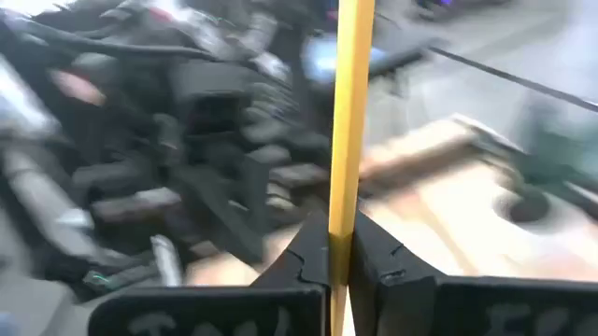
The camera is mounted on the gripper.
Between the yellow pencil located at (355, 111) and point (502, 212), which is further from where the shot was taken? Point (502, 212)
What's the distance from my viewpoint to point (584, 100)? 80.1 in
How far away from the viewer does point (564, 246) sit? 18.0 in
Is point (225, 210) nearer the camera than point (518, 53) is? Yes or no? Yes
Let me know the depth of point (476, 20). 152.0 in
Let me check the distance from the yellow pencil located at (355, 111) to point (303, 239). 1.4 in
